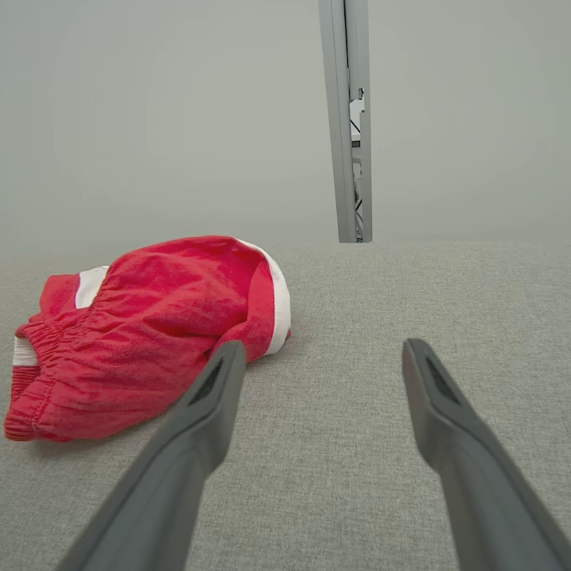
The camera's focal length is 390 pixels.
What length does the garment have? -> It measures roughly 17.6 cm.
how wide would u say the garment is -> It measures about 9.7 cm.
